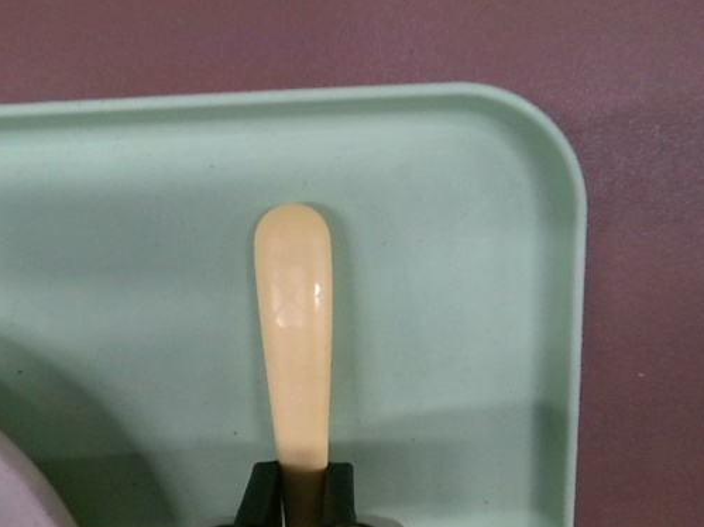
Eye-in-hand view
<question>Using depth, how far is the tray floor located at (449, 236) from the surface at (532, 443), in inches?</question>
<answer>I'd say 2.7 in.</answer>
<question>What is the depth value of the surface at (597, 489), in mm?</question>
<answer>Depth: 167 mm.</answer>
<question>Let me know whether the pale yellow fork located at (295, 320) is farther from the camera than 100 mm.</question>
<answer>Yes</answer>
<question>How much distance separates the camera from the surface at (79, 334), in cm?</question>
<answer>It's 16.0 cm away.</answer>
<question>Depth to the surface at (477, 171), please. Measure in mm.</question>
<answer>Looks like 154 mm.</answer>
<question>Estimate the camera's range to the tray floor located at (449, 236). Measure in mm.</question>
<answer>Its depth is about 156 mm.</answer>
